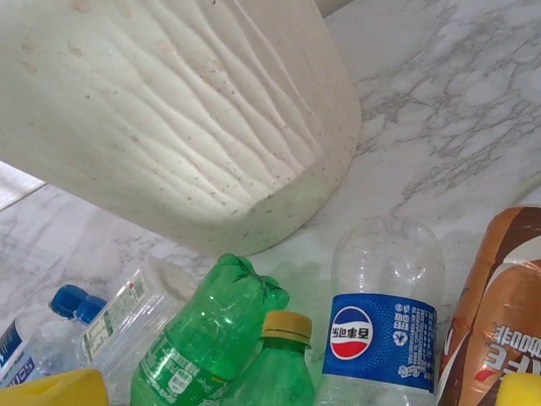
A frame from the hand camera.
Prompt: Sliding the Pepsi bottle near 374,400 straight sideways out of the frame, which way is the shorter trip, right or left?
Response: right

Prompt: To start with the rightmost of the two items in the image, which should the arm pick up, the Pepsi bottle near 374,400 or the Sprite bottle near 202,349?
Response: the Pepsi bottle

